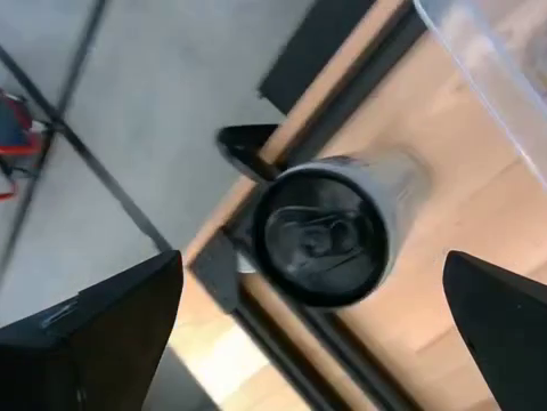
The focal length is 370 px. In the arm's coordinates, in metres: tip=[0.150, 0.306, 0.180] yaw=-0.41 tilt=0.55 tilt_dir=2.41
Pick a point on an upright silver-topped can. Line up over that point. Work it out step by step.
Upright silver-topped can: pixel (326, 233)
Spot straight below the gripper: (341, 248)
Offset right in the image ≈ -0.006 m
Offset up in the image ≈ 0.005 m
Image right, in the arm's axes = (cos(yaw), sin(yaw)) = (cos(-0.41), sin(-0.41)) = (0.917, -0.399)
Image up, in the arm's axes = (-sin(yaw), cos(yaw)) = (0.399, 0.917)
Move = offset right × image right + offset up × image up = -0.006 × (0.917, -0.399) + 0.005 × (0.399, 0.917) = (-0.004, 0.007) m
Target = tip + move = (0.150, 0.306) + (-0.004, 0.007) = (0.146, 0.313) m
Length of the move = √((-0.004)² + 0.007²) = 0.008 m
Lined up to begin with (within 0.02 m)? 0.008 < 0.02, so yes
